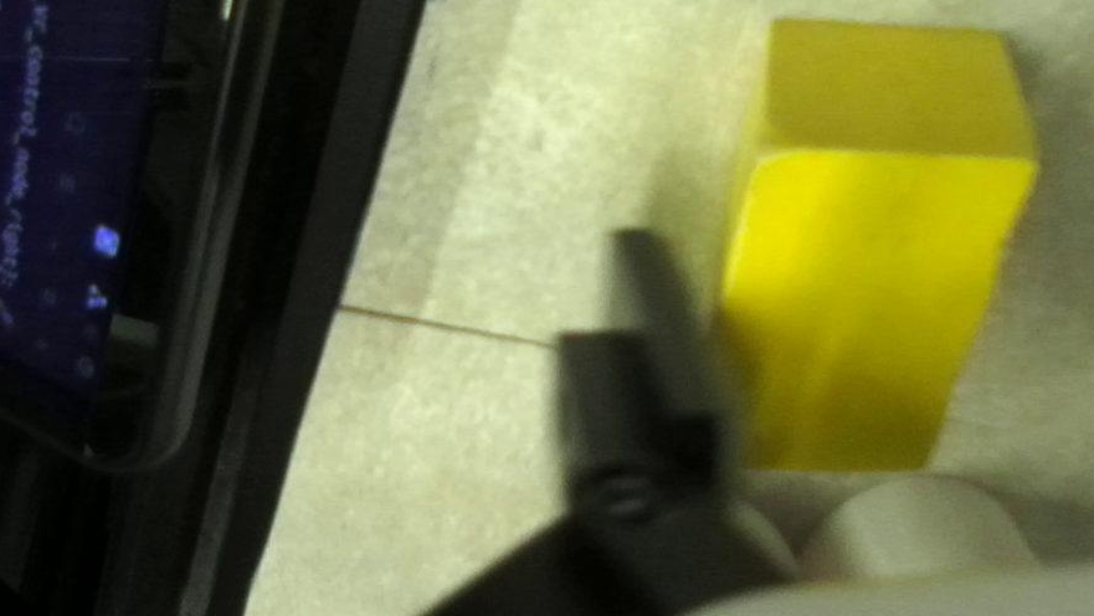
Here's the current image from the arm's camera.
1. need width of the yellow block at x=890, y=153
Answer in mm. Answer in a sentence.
The physical width of the yellow block at x=890, y=153 comes out to 29 millimetres.
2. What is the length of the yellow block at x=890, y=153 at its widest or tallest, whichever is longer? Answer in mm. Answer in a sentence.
The true length of the yellow block at x=890, y=153, not its pixel size, is 53 millimetres.
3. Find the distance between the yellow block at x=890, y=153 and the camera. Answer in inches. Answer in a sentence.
The camera is separated from the yellow block at x=890, y=153 by 5.1 inches.
